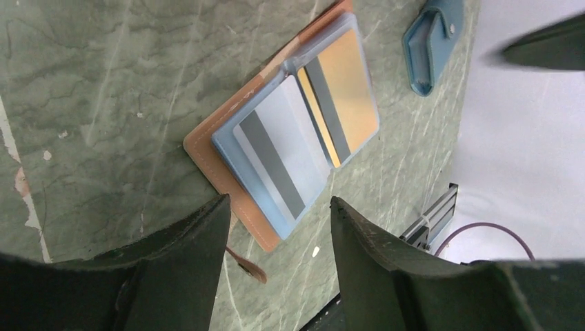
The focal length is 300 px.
Operator: Once the picture is rotated 180 degrees, which would have the smaller top-origin y pixel value, the gold card at (348, 96) or the grey-white card at (283, 148)?
Robot: the grey-white card
Operator: If a banner gradually covered the image from the top down, which of the grey-white card at (283, 148) or the gold card at (348, 96) would be hidden first?
Robot: the gold card
